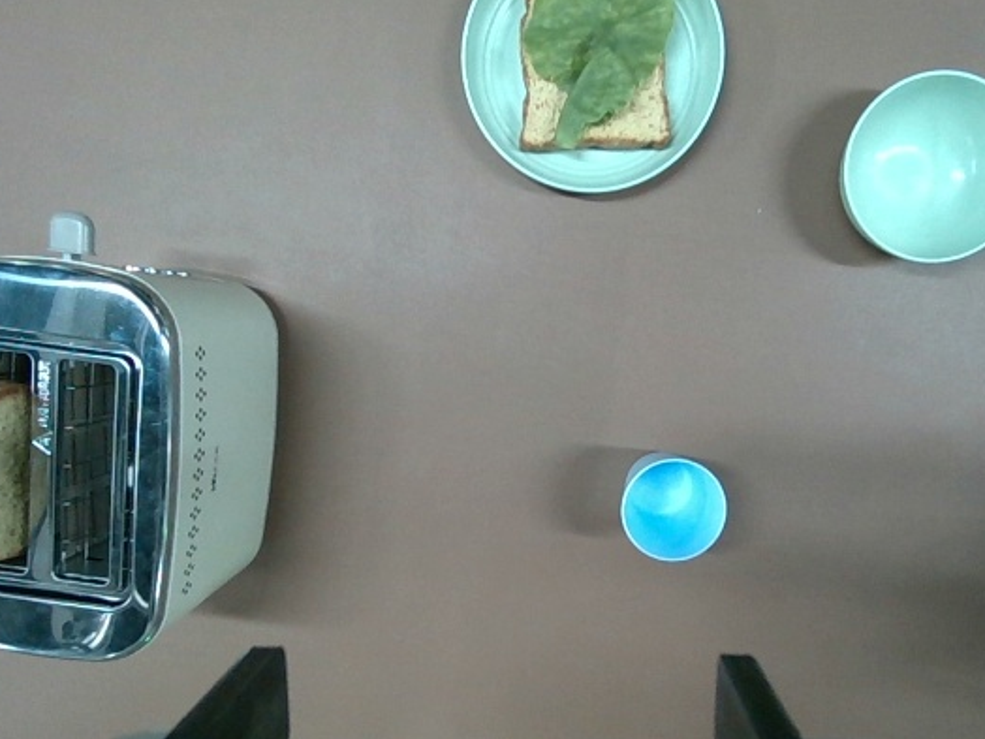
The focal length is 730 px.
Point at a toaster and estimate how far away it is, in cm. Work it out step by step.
Position in the image: (143, 363)
Edges: (109, 267), (109, 657)
Apparent size = 657 - 267 = 390 px
Actual size ≈ 24.8 cm
Distance = focal length * actual size / apparent size = 730 * 24.8 / 390 = 46.4 cm
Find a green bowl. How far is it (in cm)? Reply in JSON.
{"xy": [938, 155], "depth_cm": 56.2}
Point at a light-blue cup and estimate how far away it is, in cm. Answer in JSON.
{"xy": [675, 503], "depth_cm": 61.1}
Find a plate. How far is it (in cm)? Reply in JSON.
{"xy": [696, 57], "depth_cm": 56.1}
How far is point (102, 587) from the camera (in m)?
0.461
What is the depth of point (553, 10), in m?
0.544
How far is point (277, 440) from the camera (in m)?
0.621
